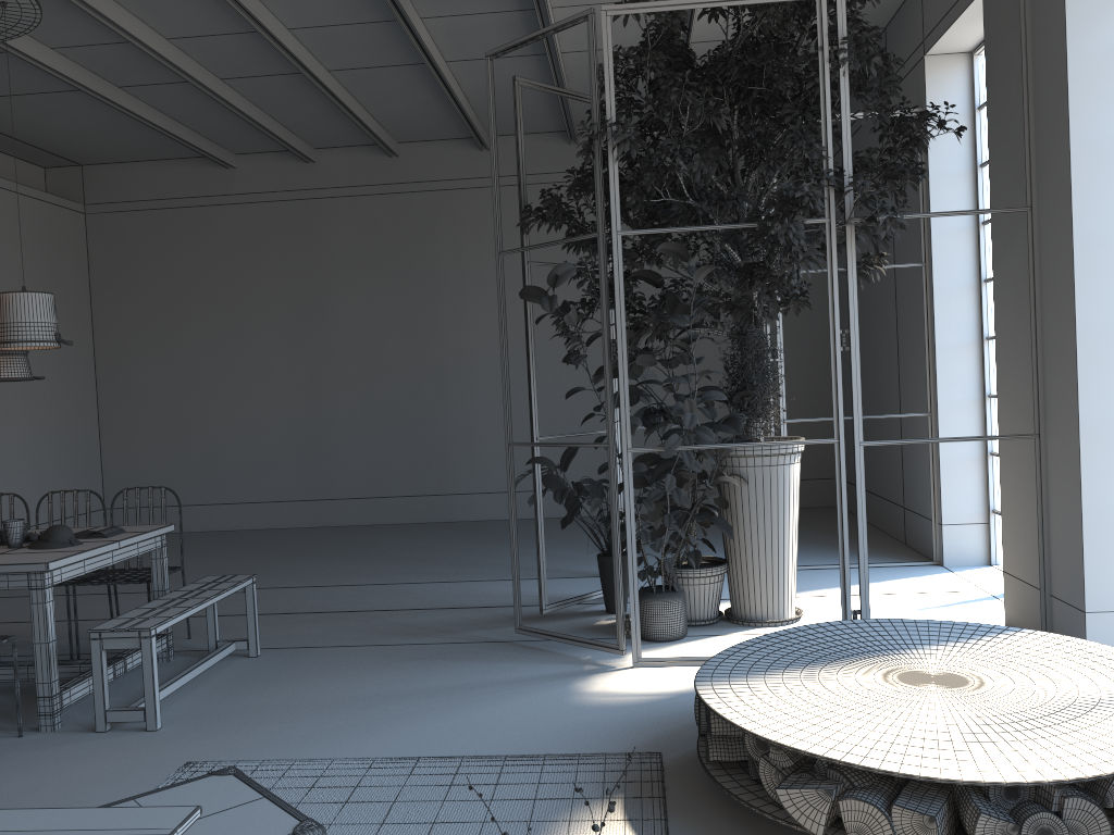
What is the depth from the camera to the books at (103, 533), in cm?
525.9
